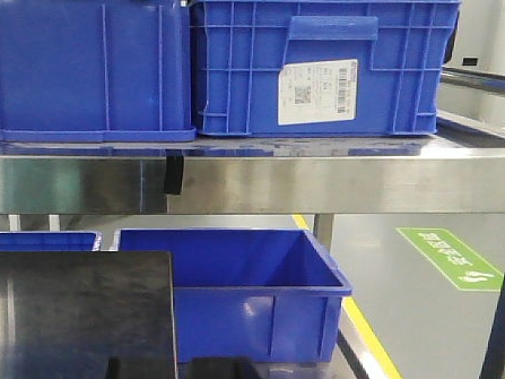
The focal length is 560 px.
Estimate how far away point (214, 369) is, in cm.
10.9
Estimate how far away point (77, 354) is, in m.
0.401
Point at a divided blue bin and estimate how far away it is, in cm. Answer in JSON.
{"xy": [293, 63], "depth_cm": 68.1}
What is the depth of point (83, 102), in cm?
69.3
